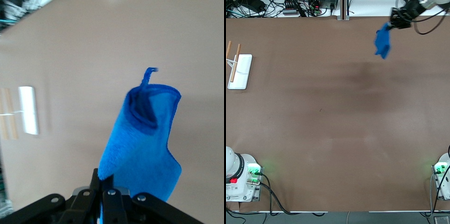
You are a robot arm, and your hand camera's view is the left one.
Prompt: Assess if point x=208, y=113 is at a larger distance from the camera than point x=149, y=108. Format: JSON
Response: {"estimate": true}

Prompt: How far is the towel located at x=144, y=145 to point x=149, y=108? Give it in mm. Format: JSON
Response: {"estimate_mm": 32}

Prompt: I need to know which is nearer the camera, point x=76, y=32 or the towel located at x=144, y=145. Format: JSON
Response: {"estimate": "towel located at x=144, y=145"}

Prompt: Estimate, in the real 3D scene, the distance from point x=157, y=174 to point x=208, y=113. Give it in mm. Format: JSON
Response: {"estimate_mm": 298}

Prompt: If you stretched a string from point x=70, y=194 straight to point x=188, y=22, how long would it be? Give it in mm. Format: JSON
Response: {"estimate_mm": 780}

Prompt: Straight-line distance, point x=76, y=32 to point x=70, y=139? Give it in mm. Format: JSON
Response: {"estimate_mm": 404}

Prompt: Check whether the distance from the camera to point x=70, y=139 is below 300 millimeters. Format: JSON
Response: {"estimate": false}

